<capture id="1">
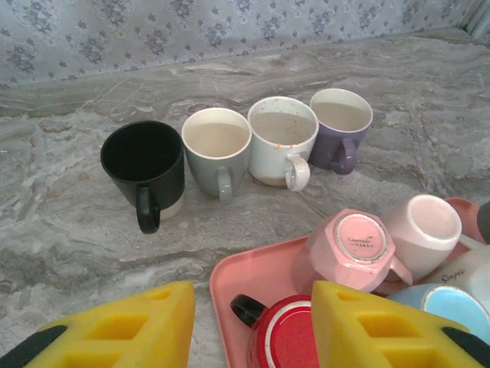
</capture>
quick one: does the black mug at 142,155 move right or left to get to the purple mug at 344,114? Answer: Right
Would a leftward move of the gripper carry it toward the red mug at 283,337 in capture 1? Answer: No
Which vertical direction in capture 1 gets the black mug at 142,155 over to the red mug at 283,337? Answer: Down
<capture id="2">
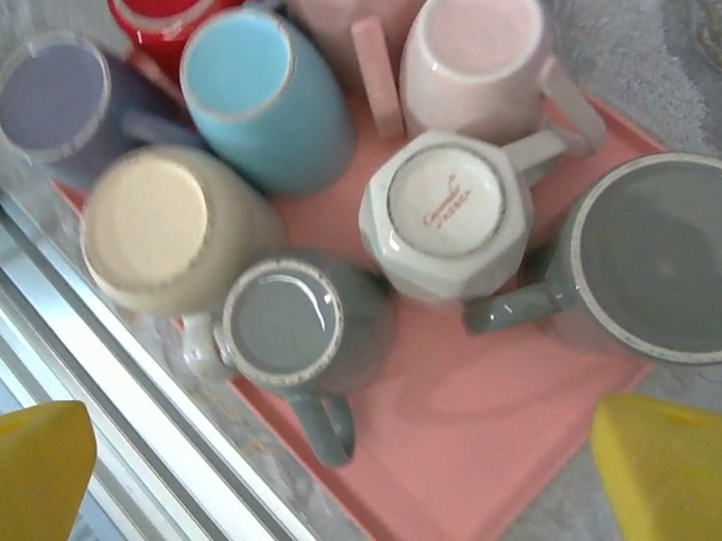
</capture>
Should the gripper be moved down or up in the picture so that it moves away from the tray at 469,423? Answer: Up
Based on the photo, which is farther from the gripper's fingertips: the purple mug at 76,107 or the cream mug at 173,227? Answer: The purple mug
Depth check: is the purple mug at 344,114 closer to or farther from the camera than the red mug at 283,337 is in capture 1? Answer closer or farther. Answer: Farther
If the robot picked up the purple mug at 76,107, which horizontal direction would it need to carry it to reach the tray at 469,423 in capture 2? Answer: Right
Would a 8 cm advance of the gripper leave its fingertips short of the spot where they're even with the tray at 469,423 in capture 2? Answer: Yes
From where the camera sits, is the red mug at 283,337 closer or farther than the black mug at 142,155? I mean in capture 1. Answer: Closer
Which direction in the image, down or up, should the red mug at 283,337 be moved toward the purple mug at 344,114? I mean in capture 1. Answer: Up
